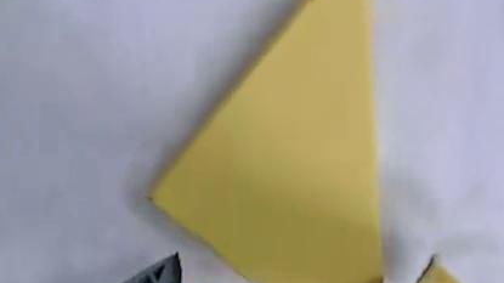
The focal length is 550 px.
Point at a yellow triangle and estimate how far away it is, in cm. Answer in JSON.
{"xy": [275, 181], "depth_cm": 12.0}
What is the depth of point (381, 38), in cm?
11.9
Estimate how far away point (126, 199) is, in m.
0.129
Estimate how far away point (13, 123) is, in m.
0.127
